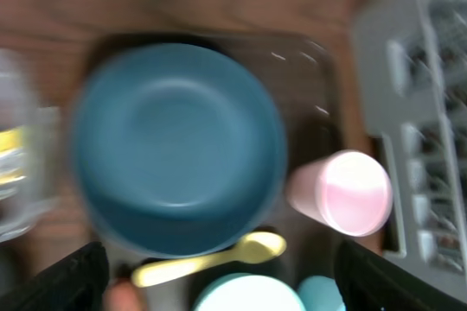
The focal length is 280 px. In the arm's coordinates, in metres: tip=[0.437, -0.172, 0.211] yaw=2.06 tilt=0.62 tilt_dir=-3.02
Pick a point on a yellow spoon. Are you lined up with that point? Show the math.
Yellow spoon: pixel (259, 246)
Going straight down, the gripper lands at: (166, 210)
Gap right in the image ≈ 0.103 m
Gap up in the image ≈ -0.041 m
Image right, in the arm's axes = (cos(yaw), sin(yaw)) = (cos(2.06), sin(2.06)) = (-0.470, 0.883)
Image up, in the arm's axes = (-sin(yaw), cos(yaw)) = (-0.883, -0.470)
Move = gap right · image right + gap up · image up = 0.103 · (-0.470, 0.883) + (-0.041) · (-0.883, -0.470) = (-0.012, 0.110) m
Goal = tip + move = (0.437, -0.172) + (-0.012, 0.110) = (0.425, -0.062) m
Distance to move = √((-0.012)² + 0.110²) = 0.111 m
Lined up (within 0.02 m)? 0.111 ≥ 0.02, so no
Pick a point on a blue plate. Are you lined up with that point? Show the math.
Blue plate: pixel (178, 137)
Going straight down, the gripper lands at: (166, 210)
Gap right in the image ≈ 0.011 m
Gap up in the image ≈ 0.078 m
Image right, in the arm's axes = (cos(yaw), sin(yaw)) = (cos(2.06), sin(2.06)) = (-0.470, 0.883)
Image up, in the arm's axes = (-sin(yaw), cos(yaw)) = (-0.883, -0.470)
Move = gap right · image right + gap up · image up = 0.011 · (-0.470, 0.883) + 0.078 · (-0.883, -0.470) = (-0.074, -0.027) m
Goal = tip + move = (0.437, -0.172) + (-0.074, -0.027) = (0.363, -0.199) m
Distance to move = √((-0.074)² + (-0.027)²) = 0.079 m
Lined up (within 0.02 m)? 0.079 ≥ 0.02, so no
